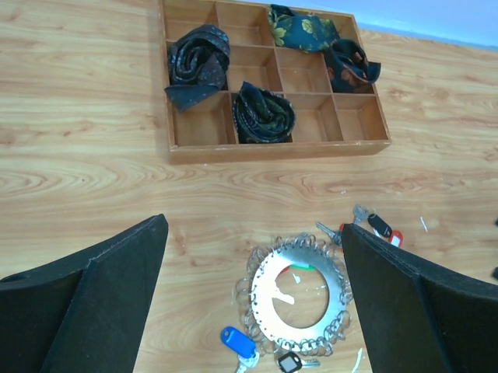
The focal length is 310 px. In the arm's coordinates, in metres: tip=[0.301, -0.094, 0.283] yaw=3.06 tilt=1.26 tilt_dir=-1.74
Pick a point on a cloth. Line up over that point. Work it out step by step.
Cloth: at (199, 56)
Spot straight below the gripper: (199, 276)
Offset right in the image ≈ -0.034 m
Offset up in the image ≈ 0.278 m
Image right, in the arm's axes = (cos(yaw), sin(yaw)) = (cos(3.06), sin(3.06)) = (-0.997, 0.082)
Image up, in the arm's axes = (-sin(yaw), cos(yaw)) = (-0.082, -0.997)
Move = offset right × image right + offset up × image up = -0.034 × (-0.997, 0.082) + 0.278 × (-0.082, -0.997) = (0.011, -0.280) m
Goal = tip + move = (0.301, -0.094) + (0.011, -0.280) = (0.312, -0.374) m
Distance to move = √(0.011² + (-0.280)²) = 0.280 m
Lined up to begin with (within 0.02 m)? 0.280 ≥ 0.02, so no
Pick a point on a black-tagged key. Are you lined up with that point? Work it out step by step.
Black-tagged key: at (376, 221)
Spot straight below the gripper: (199, 276)
Offset right in the image ≈ 0.269 m
Offset up in the image ≈ 0.096 m
Image right, in the arm's axes = (cos(yaw), sin(yaw)) = (cos(3.06), sin(3.06)) = (-0.997, 0.082)
Image up, in the arm's axes = (-sin(yaw), cos(yaw)) = (-0.082, -0.997)
Move = offset right × image right + offset up × image up = 0.269 × (-0.997, 0.082) + 0.096 × (-0.082, -0.997) = (-0.276, -0.074) m
Goal = tip + move = (0.301, -0.094) + (-0.276, -0.074) = (0.025, -0.168) m
Distance to move = √((-0.276)² + (-0.074)²) = 0.286 m
Lined up (within 0.02 m)? 0.286 ≥ 0.02, so no
